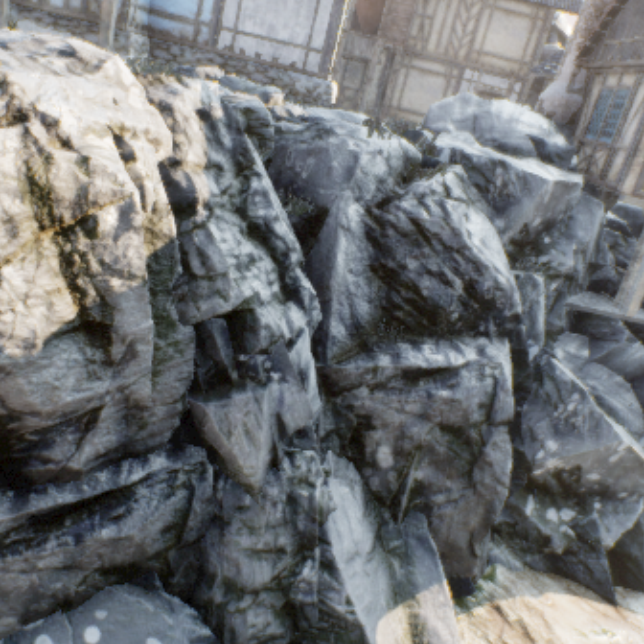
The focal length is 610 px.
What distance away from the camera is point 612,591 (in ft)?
48.2

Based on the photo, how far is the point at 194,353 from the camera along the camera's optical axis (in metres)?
7.89

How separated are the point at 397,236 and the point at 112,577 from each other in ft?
23.0

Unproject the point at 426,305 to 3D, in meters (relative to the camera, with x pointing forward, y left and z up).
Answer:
(11.58, -1.95, 0.35)

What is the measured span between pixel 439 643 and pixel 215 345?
647 cm

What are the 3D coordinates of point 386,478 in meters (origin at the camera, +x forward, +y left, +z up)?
(10.90, -1.10, -2.66)

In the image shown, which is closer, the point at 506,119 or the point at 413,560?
the point at 413,560

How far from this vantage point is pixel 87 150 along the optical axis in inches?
235

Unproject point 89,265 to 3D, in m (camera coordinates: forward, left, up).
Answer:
(6.37, 2.46, 0.61)

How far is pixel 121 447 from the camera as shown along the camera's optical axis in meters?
7.58

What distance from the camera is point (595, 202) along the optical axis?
16.7m

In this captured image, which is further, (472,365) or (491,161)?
(491,161)

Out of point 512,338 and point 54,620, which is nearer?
point 54,620

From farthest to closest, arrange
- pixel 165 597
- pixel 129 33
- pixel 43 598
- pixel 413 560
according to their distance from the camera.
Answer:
pixel 129 33, pixel 413 560, pixel 165 597, pixel 43 598

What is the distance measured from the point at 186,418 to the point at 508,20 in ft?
76.2

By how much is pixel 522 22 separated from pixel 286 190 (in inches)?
755

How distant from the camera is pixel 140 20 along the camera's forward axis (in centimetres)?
1509

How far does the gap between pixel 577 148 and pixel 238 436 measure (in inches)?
570

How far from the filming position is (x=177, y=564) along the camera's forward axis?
8328mm

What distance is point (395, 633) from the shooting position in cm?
1010

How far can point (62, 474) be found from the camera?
7071 mm

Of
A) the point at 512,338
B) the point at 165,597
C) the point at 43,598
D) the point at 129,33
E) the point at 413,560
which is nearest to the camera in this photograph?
the point at 43,598

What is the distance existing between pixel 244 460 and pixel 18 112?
4.94m
